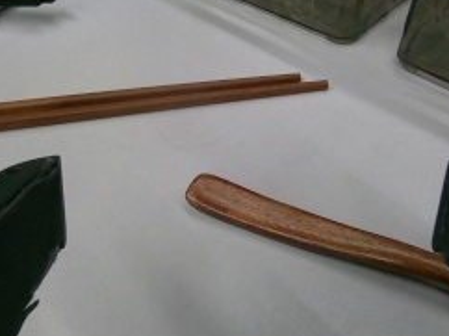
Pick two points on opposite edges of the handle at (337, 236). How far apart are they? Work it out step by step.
Physical span ≈ 1.2 cm
Edge pixels: (331, 255), (341, 225)
Span in pixels = sqrt((341 - 331)^2 + (255 - 225)^2) = 32 px
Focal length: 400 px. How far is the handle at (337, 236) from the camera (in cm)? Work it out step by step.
Depth = focal length * physical span / span in pixels = 400 * 1.2 / 32 = 15.0 cm
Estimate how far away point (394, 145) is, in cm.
17.5
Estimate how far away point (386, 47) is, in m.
0.220
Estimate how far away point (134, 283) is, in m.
0.150
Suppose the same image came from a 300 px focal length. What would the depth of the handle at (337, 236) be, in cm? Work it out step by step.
Depth = focal length * physical span / span in pixels = 300 * 1.2 / 32 = 11.2 cm
